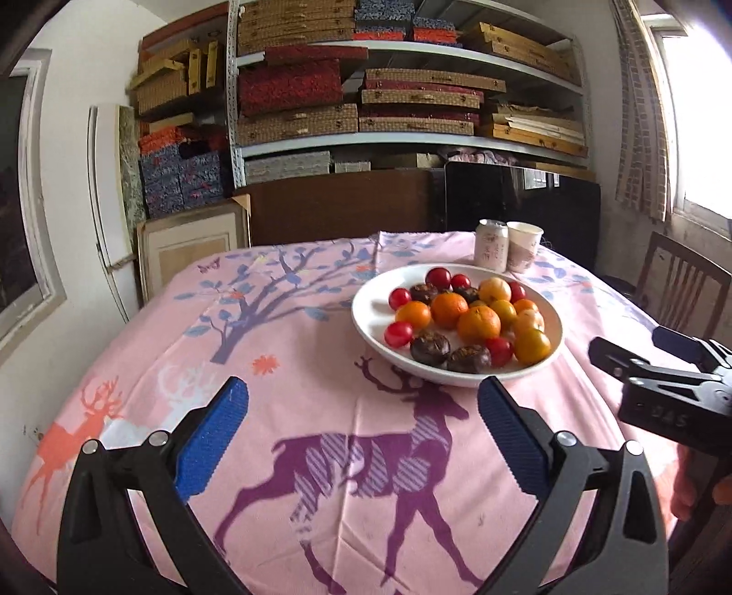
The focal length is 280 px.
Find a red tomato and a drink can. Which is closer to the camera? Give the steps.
Red tomato: pixel (397, 335), depth ~ 29.2 cm
Drink can: pixel (492, 234), depth ~ 44.6 cm
Comparison: 29.2 < 44.6
Closer to the camera: red tomato
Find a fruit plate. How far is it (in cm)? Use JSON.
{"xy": [372, 315], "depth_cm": 34.2}
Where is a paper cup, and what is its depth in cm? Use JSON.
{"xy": [524, 236], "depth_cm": 43.4}
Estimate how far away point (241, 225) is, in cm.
112.9
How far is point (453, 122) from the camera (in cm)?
104.9
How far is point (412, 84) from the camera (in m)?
0.996
